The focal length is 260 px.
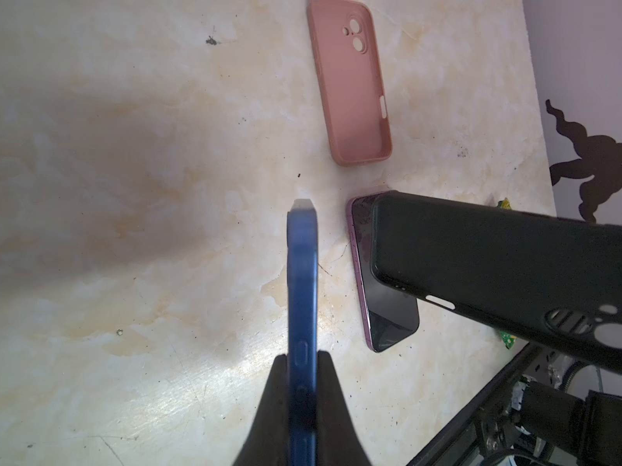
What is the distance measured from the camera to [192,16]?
18.7 centimetres

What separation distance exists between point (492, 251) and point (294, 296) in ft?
0.461

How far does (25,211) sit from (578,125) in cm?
77.1

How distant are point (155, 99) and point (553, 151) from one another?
698 millimetres

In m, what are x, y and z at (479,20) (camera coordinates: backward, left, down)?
(-0.390, -0.251, -0.298)

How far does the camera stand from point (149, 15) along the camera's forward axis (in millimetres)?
173

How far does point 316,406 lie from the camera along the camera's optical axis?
0.071 metres

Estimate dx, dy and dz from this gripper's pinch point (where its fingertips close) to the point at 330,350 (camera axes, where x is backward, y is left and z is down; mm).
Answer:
(-150, -23, 53)

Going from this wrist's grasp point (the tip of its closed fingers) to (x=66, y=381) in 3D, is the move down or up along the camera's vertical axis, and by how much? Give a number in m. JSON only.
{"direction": "down", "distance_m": 0.035}

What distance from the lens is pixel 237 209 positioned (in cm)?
20.3

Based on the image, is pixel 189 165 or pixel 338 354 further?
pixel 338 354

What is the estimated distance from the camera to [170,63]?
17.9 cm

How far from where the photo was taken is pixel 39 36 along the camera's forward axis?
0.144 m

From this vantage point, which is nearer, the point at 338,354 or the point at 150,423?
the point at 150,423

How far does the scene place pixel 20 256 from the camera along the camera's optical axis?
140mm

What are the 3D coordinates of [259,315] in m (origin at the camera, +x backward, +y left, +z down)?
(-0.211, 0.042, 0.062)

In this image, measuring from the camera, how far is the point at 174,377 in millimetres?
180

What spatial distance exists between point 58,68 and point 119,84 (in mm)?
31

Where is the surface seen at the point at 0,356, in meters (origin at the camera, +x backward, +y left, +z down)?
(-0.137, 0.170, 0.063)

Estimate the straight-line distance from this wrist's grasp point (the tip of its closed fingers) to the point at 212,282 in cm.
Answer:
11.9

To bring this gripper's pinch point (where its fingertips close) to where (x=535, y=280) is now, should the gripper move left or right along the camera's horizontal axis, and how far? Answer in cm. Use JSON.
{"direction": "right", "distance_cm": 12.9}

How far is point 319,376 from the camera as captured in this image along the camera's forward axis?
0.260 feet

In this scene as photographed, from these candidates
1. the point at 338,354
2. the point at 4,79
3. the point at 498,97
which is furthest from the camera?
the point at 498,97

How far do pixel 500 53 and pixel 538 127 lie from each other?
151 mm

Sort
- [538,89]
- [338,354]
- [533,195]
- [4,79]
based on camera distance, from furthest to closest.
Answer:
[538,89] → [533,195] → [338,354] → [4,79]

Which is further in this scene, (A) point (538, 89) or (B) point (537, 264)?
(A) point (538, 89)

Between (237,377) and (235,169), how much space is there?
0.493 ft
